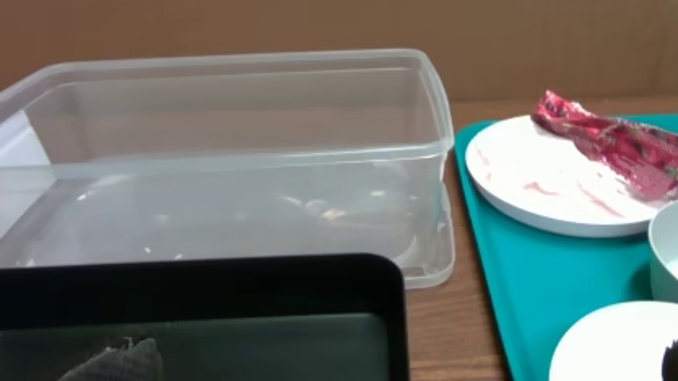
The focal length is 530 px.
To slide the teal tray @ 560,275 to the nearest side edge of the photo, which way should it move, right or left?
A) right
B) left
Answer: A) right
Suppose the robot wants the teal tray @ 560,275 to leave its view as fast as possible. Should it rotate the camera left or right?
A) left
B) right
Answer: A) left
